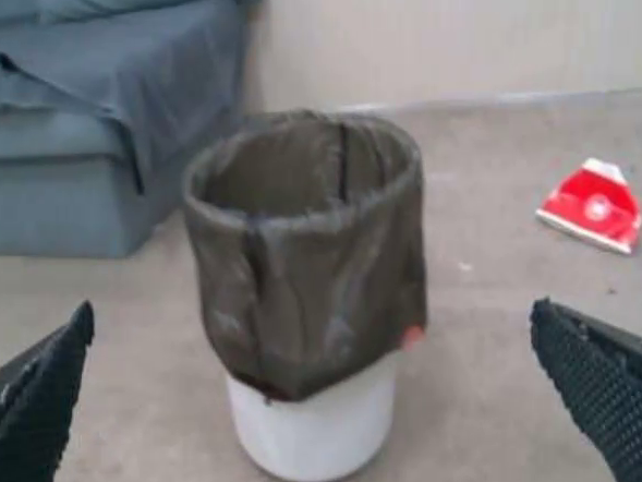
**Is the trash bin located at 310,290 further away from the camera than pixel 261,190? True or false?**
false

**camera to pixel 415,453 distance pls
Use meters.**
0.61 meters from the camera.

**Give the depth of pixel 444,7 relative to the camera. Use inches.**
The camera is 63 inches from pixel 444,7.

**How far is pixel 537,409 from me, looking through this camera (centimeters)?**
Maybe 65 centimeters.

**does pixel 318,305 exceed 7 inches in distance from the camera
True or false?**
true

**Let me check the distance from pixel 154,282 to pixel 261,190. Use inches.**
Looks like 17 inches.

